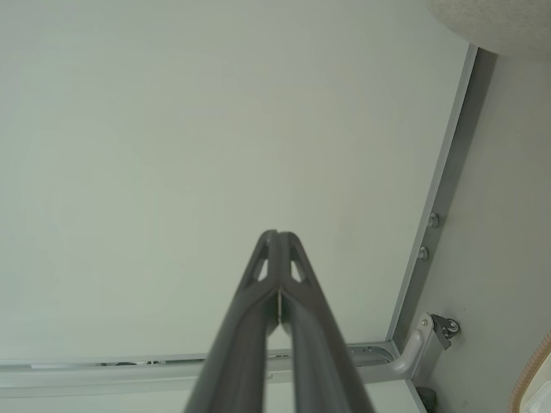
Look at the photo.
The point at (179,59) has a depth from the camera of twenty-two inches.
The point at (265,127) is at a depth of twenty-four inches.
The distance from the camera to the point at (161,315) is thirty-two inches.
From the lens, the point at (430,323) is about twenty-nine inches away.
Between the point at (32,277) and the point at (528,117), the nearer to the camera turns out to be the point at (528,117).
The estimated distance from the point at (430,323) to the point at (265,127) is twenty-three inches.
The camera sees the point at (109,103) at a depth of twenty-three inches.
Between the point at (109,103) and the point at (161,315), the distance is twenty-one inches.
